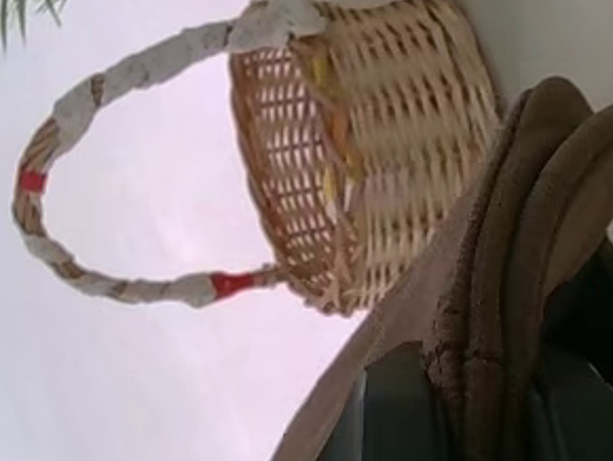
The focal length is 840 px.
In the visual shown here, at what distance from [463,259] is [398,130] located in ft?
1.226

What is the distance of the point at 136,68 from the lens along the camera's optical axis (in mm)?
418

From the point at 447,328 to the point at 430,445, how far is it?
1.6 centimetres

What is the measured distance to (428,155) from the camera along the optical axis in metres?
0.462

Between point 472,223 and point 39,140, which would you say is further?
point 39,140

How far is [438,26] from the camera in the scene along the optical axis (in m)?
0.460

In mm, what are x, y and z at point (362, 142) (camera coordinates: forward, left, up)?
(449, -30, 46)

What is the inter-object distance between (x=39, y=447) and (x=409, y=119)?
46.9 cm

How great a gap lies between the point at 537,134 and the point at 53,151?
344 mm

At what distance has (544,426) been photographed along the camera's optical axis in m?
0.070

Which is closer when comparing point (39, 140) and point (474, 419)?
point (474, 419)

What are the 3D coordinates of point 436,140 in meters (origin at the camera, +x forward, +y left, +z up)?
(0.461, -0.072, 0.049)

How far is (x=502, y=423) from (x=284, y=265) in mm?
504

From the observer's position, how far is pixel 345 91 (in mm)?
444

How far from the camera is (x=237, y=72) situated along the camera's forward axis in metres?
0.537

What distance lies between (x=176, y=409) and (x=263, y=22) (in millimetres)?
436

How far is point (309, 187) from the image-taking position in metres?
0.585

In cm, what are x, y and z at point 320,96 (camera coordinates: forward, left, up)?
(44.4, -0.8, 6.9)

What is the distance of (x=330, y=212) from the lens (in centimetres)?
56.9

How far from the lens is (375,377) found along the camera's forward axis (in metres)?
0.078
